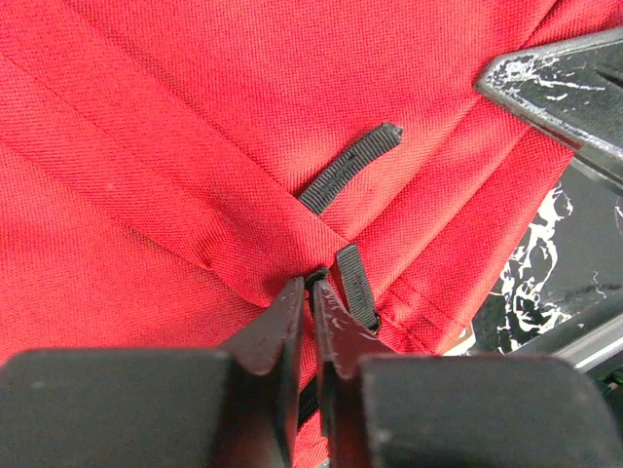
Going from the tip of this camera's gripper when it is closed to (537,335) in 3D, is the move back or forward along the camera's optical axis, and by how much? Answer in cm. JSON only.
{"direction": "forward", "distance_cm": 13.8}

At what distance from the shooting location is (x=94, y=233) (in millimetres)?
137

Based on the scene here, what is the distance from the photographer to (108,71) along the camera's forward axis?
0.118 metres

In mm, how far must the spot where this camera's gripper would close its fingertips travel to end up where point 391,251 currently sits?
37

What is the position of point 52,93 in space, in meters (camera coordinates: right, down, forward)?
(-0.081, -0.045, 0.117)

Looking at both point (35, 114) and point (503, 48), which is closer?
point (35, 114)

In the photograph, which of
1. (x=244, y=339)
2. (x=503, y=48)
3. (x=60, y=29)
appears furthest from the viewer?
(x=503, y=48)

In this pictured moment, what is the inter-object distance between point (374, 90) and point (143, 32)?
81mm

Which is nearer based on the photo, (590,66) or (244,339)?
(244,339)

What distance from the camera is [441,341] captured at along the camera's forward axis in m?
0.161

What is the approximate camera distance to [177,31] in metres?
0.122

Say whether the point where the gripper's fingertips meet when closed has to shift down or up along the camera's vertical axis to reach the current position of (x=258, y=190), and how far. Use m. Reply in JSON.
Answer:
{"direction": "up", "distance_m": 0.036}

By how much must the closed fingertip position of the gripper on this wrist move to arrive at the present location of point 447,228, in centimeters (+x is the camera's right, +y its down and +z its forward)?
(5.9, -2.3, 1.2)

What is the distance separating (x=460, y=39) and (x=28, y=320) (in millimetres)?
191

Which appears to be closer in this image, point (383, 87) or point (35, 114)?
point (35, 114)

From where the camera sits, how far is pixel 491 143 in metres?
0.151

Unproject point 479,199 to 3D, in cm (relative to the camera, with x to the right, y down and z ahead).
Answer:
(6.9, -1.6, 15.7)

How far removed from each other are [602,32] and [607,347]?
28.2 centimetres

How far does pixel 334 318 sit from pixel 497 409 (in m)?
0.069

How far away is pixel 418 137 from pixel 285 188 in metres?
0.056

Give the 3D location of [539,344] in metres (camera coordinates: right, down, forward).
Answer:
(0.181, 0.085, 0.300)

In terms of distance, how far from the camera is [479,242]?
15.5cm

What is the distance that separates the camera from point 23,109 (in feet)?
0.379

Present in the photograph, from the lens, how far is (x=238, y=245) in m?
0.144

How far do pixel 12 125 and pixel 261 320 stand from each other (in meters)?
0.098

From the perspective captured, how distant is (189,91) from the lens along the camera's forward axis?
12.8 cm

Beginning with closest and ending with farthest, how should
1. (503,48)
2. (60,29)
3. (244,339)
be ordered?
1. (244,339)
2. (60,29)
3. (503,48)
